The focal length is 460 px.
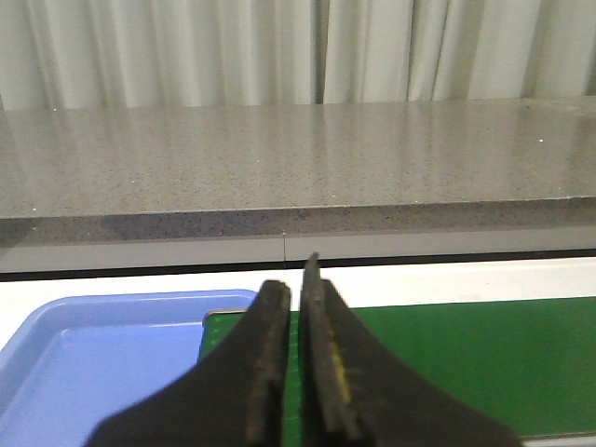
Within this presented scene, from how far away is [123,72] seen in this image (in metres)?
1.104

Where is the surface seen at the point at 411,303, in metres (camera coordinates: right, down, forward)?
(0.138, 0.123, 0.563)

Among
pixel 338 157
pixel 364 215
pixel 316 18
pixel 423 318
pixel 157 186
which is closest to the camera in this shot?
pixel 423 318

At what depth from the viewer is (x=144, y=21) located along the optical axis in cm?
107.3

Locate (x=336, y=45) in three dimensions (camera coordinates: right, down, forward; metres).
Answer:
(0.091, -0.378, 1.098)

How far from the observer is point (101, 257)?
62.0cm

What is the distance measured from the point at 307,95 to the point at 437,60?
326mm

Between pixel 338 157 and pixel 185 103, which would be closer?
pixel 338 157

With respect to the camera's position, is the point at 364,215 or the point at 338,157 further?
the point at 338,157

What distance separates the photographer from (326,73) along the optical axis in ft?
3.689

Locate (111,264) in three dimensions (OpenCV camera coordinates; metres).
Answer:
(-0.256, 0.085, 0.626)

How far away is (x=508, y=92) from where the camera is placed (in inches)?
45.97

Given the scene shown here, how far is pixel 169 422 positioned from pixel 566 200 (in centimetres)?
65.6

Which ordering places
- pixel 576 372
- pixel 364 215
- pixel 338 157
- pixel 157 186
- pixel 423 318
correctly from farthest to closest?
pixel 338 157 → pixel 157 186 → pixel 364 215 → pixel 423 318 → pixel 576 372

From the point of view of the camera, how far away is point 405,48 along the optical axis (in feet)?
3.608

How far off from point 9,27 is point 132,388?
995 mm

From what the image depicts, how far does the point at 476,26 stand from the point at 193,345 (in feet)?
3.330

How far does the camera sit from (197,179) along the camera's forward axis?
2.297 ft

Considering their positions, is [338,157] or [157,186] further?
[338,157]

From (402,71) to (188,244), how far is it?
0.752 meters

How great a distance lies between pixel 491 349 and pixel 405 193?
0.281 meters

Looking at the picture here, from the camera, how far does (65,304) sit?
52.2cm

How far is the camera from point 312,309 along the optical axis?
0.326 ft
